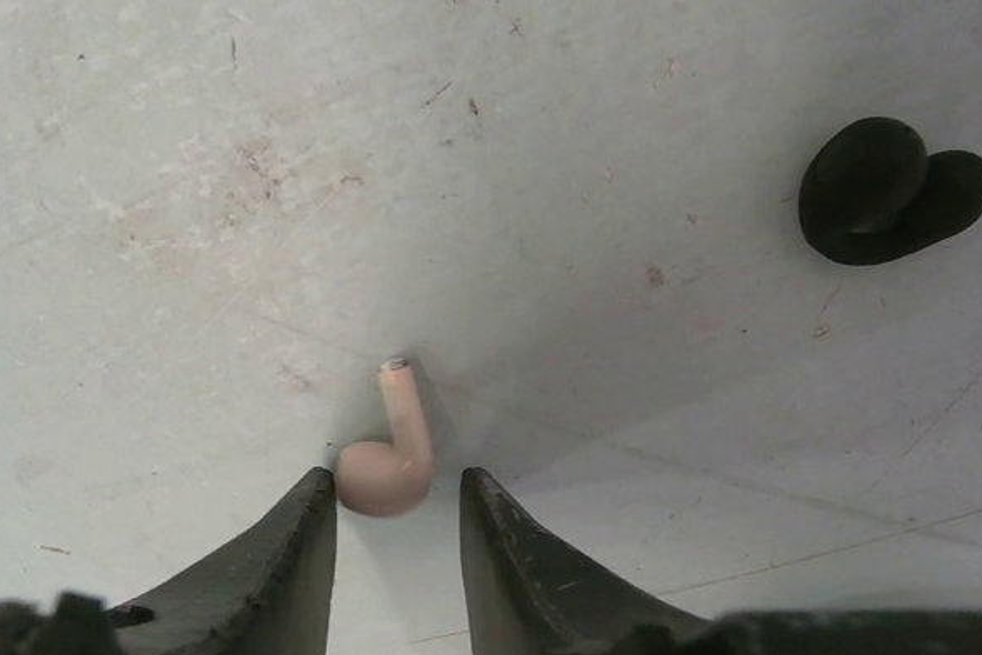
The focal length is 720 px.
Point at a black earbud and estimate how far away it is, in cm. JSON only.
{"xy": [889, 197], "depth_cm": 10.9}
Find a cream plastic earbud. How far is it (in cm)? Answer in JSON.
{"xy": [384, 470], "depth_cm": 14.4}
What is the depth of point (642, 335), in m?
0.13
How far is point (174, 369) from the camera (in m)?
0.14
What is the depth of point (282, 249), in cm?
12.9
